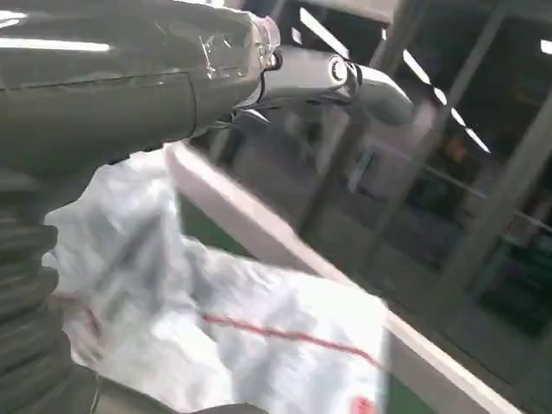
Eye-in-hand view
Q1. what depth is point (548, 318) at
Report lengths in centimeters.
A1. 196.0 centimeters.

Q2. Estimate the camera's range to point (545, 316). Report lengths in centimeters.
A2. 197.0 centimeters.

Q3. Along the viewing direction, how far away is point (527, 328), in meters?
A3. 2.022 meters.

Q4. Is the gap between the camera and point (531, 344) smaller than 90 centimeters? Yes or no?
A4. No.

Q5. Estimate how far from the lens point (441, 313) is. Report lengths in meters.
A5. 2.319 meters.

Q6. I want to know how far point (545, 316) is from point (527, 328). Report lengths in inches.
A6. 4.7 inches.

